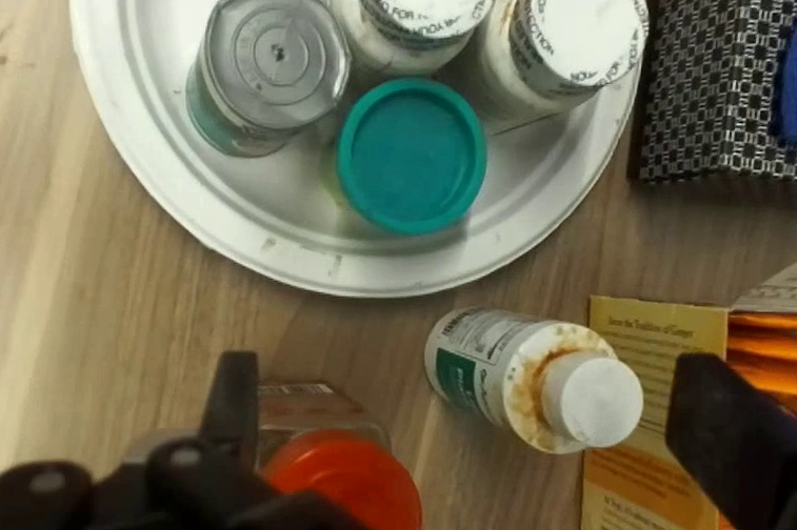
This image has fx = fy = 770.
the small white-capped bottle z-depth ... 23.7 cm.
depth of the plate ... 26.9 cm.
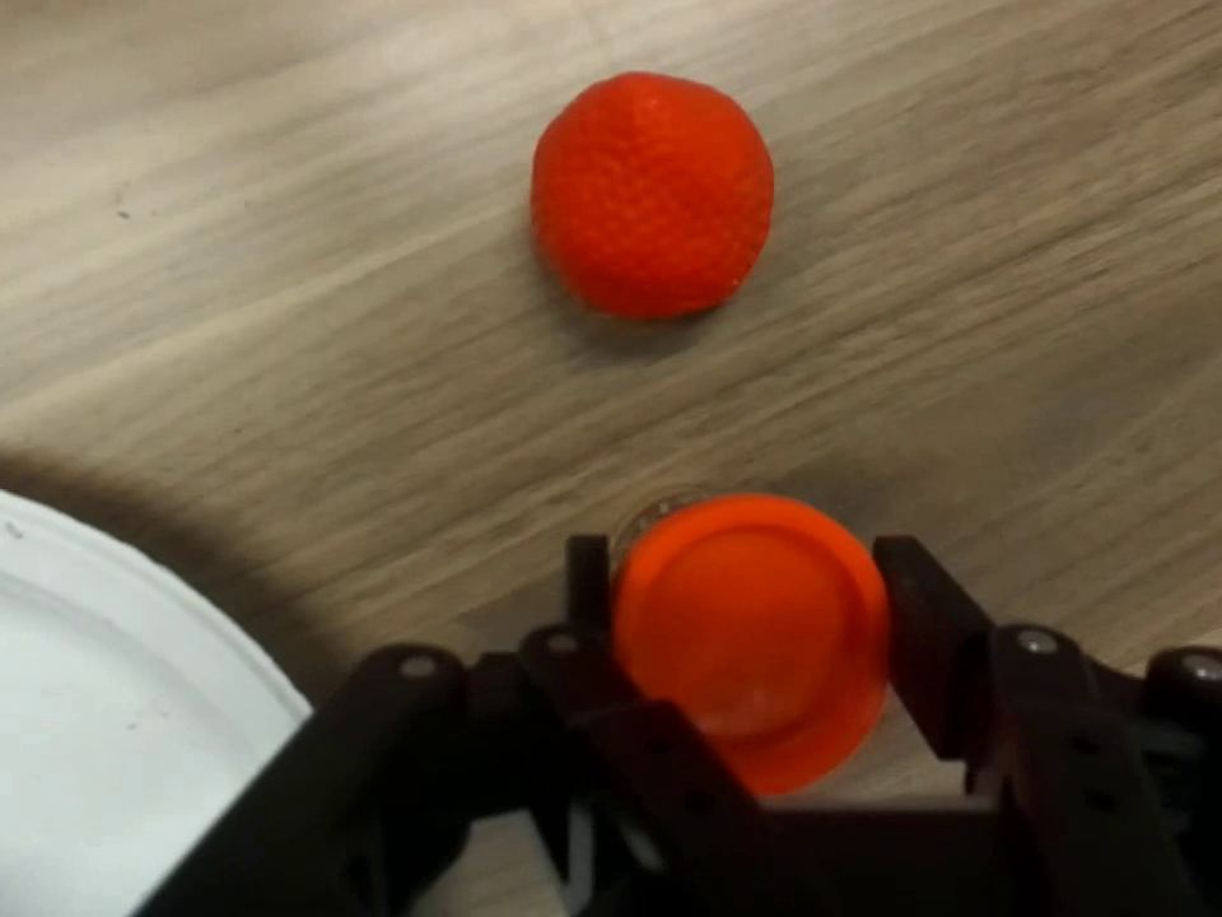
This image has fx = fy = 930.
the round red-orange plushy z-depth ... 15.5 cm.
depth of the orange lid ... 15.6 cm.
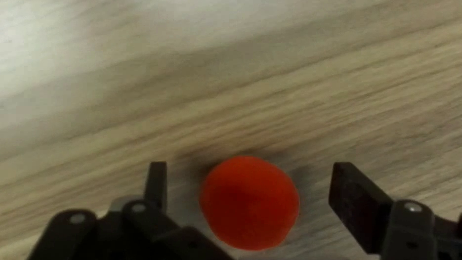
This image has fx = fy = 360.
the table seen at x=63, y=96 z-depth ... 17.9 cm.
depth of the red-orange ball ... 14.8 cm.
